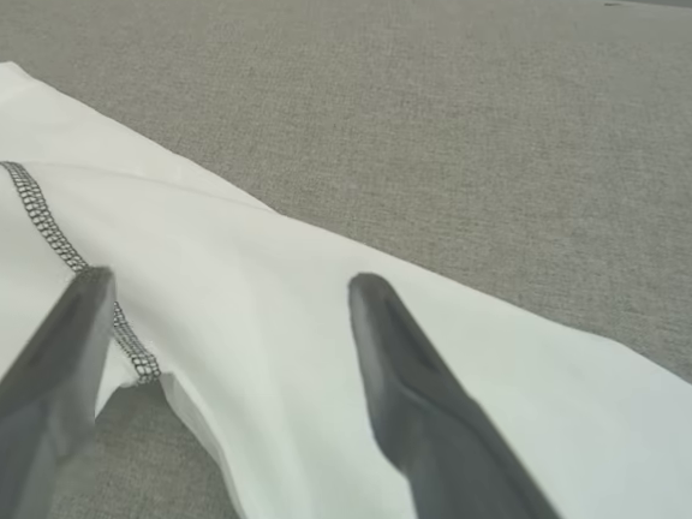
depth to the spot at pixel (123, 440): 180 mm
closer to viewer the spot at pixel (493, 198) vs the spot at pixel (198, 243): the spot at pixel (198, 243)
the spot at pixel (153, 323) z distance from camera: 185 mm
estimated depth of the spot at pixel (353, 453): 176 mm
distance camera to the spot at pixel (660, 481): 191 mm
viewer distance to the spot at pixel (529, 443): 188 mm
the spot at pixel (198, 243) to the spot at pixel (529, 443) straight line: 118 mm
the spot at pixel (123, 440) to the spot at pixel (353, 453) straight line: 71 mm
